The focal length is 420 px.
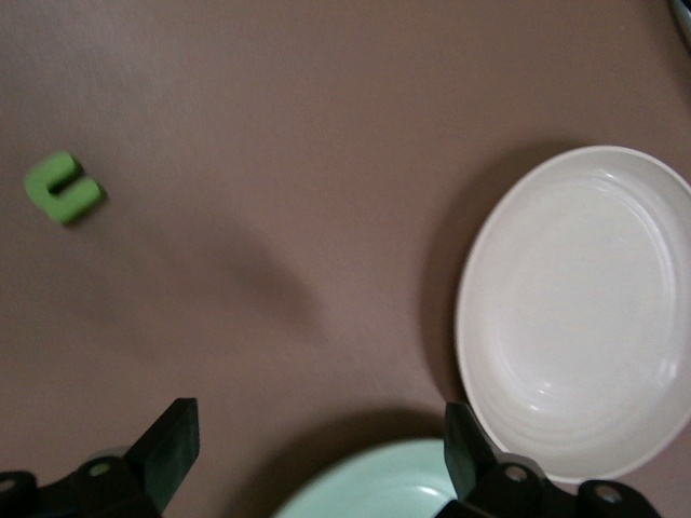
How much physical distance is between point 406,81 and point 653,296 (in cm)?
21.9

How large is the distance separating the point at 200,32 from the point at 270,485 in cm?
23.1

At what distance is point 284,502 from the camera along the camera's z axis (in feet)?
0.74

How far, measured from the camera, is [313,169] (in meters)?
0.22

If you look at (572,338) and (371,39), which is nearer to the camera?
(371,39)

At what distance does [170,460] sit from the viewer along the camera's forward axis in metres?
0.13

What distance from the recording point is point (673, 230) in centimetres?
27.3

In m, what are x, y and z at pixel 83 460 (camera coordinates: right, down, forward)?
(-0.125, 0.093, 0.196)

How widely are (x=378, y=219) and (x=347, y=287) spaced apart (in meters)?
0.04

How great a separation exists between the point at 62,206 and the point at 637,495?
225 mm

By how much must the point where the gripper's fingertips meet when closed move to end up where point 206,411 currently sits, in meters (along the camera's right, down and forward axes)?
(-0.062, 0.013, 0.046)

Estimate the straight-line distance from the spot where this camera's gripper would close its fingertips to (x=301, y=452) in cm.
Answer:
7.6

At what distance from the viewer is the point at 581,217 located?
0.26 meters

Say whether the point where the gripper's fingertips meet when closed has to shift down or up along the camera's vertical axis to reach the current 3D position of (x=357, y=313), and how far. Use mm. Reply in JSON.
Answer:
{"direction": "up", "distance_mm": 35}

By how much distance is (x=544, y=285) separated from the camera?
0.26 m

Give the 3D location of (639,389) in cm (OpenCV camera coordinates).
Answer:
(19.0, 8.2, 27.1)

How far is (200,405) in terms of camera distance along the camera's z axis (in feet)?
0.69

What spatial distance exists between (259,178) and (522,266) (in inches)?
6.37

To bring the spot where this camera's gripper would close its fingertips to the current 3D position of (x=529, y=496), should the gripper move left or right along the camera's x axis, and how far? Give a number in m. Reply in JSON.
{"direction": "right", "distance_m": 0.052}

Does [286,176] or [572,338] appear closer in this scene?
[286,176]

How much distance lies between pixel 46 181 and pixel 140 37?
0.253ft

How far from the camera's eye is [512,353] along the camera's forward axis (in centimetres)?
25.5

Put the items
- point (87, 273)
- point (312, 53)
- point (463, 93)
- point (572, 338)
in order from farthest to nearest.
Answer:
point (572, 338) → point (463, 93) → point (312, 53) → point (87, 273)

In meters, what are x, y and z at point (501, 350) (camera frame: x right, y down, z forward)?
(0.092, 0.052, 0.252)

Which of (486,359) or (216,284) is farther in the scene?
(486,359)

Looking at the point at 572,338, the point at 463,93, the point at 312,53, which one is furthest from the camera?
the point at 572,338

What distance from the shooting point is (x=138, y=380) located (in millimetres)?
200
